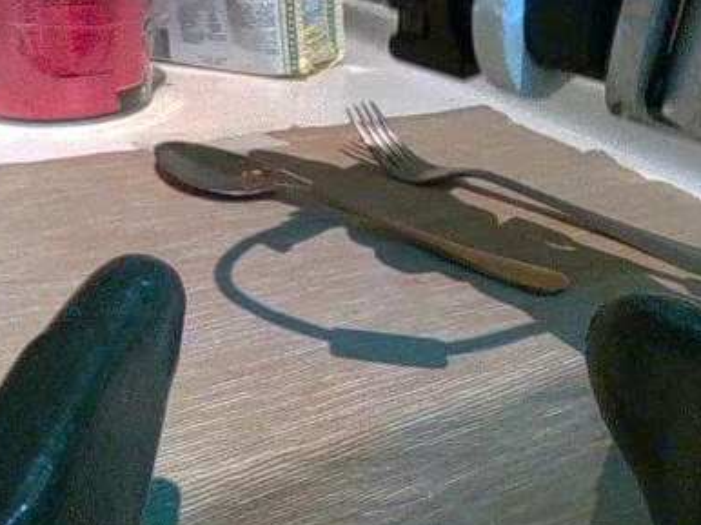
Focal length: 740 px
<question>Tell me how far into the scene pixel (658, 313) sits, measured from the camera.</question>
<answer>3.6 in</answer>
<question>Tell me how far into the scene pixel (236, 49) sits, measured from the camera.</question>
<answer>19.9 in</answer>
<question>Tell me how far into the scene pixel (55, 335) sits, measured from the camera.</question>
<answer>3.0 in</answer>
<question>Tell me how far into the scene pixel (533, 224) sits, measured from the camera.</question>
<answer>12.2 in</answer>
<question>Tell me how far into the scene pixel (680, 336) sits, measured from the camera.</question>
<answer>3.4 in</answer>
<question>Tell me how far into the scene pixel (534, 467) sits, measured from the camera.</question>
<answer>9.3 in</answer>
